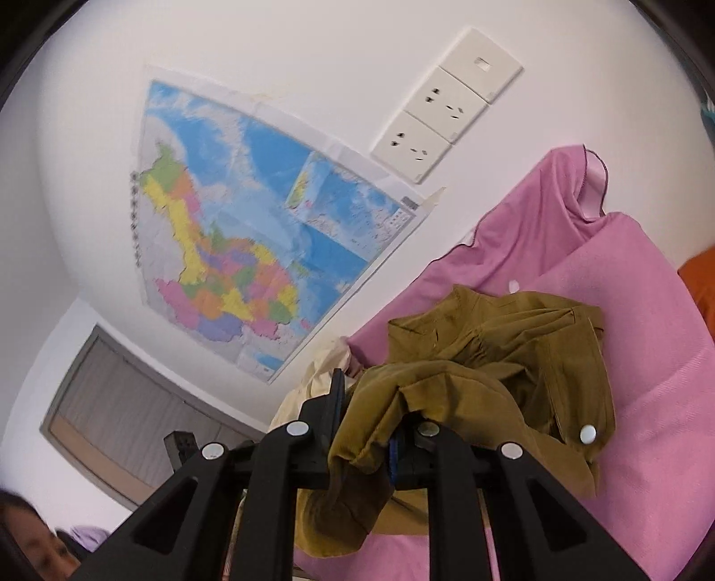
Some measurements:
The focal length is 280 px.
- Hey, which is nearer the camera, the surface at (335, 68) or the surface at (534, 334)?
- The surface at (534, 334).
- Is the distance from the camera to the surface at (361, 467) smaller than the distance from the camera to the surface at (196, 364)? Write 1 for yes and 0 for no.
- 1
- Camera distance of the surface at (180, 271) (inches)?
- 26.4 in.
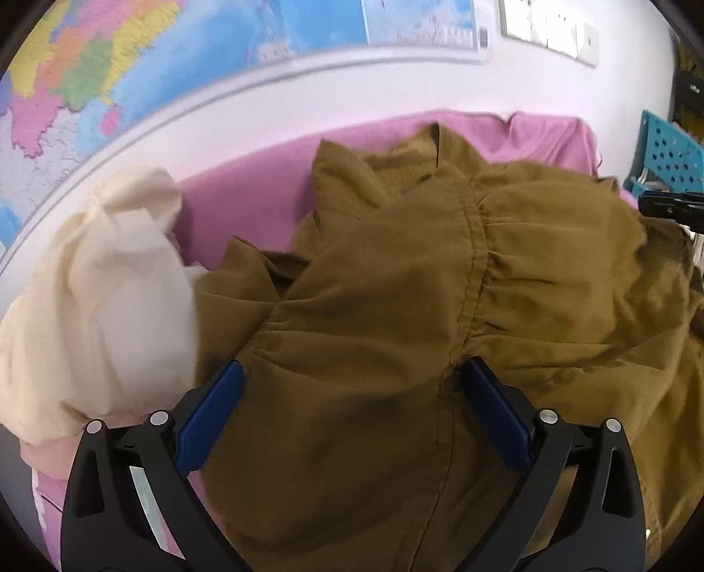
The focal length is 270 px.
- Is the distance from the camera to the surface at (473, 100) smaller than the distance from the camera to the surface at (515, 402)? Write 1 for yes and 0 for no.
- 0
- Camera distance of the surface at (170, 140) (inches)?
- 7.5 in.
